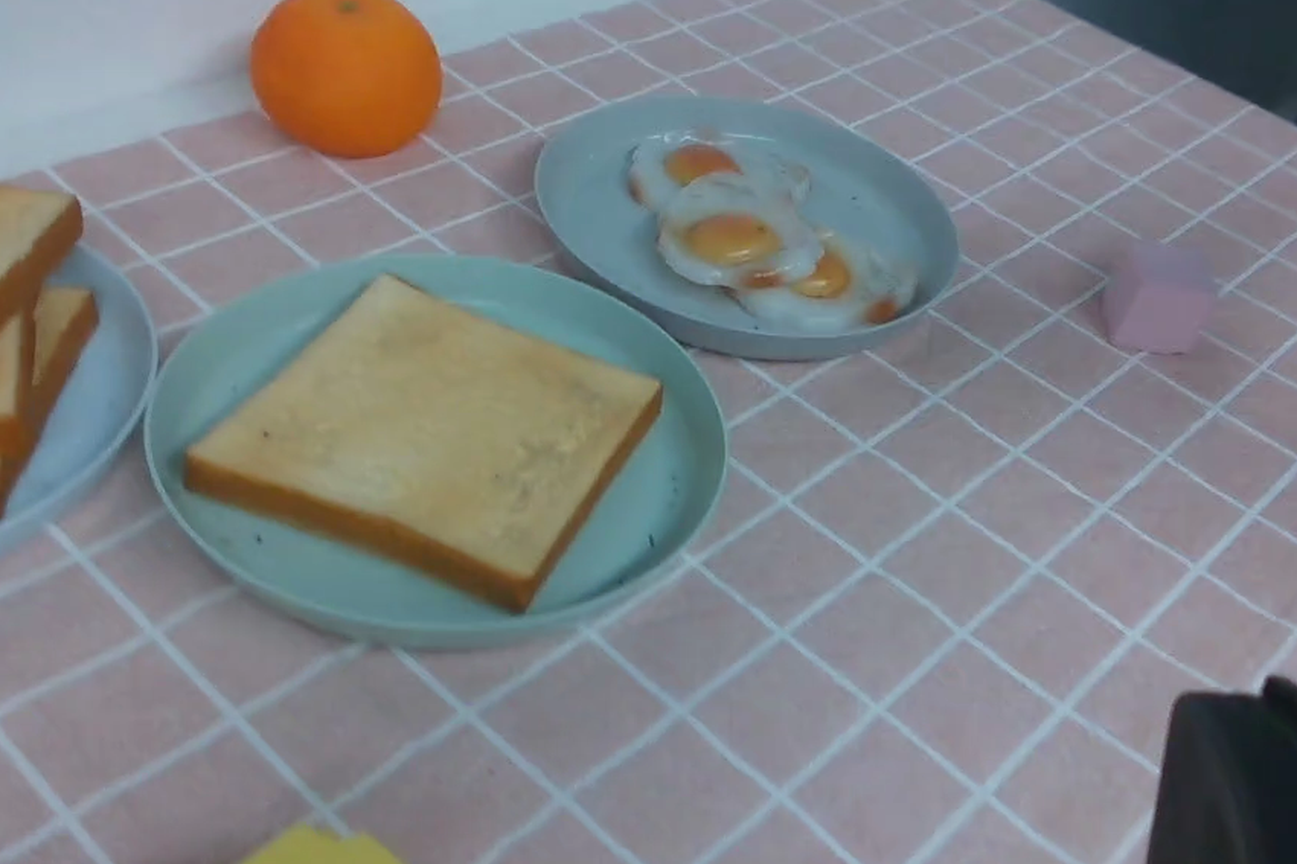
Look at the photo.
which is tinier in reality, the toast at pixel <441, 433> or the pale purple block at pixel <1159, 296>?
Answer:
the pale purple block
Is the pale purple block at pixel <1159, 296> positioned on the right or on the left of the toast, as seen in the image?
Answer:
right
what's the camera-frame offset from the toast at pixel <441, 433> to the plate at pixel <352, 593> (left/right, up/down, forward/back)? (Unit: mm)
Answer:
left by 18mm, down by 48mm, back by 39mm
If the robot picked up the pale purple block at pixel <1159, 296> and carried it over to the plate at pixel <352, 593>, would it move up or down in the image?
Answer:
down
